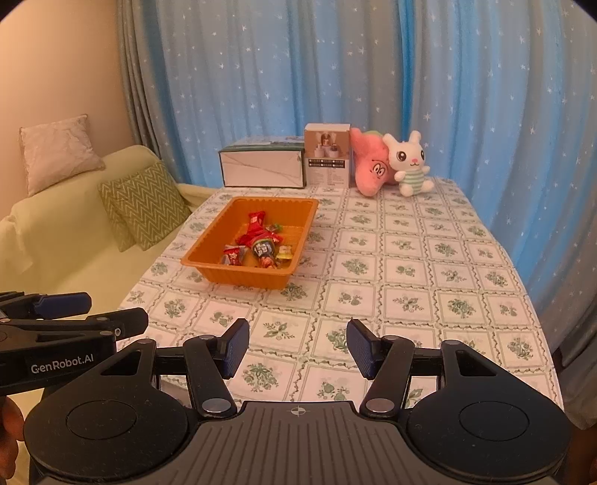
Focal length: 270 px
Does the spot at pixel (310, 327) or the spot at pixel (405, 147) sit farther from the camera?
The spot at pixel (405, 147)
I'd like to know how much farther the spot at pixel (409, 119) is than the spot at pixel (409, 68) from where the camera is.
4.3 inches
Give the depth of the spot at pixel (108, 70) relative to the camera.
44.3 inches
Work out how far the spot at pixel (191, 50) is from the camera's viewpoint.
41.3 inches
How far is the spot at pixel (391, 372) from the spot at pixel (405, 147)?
30.5 inches
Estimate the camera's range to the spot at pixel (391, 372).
2.8 inches
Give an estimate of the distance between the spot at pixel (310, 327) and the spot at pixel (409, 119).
31.6 inches
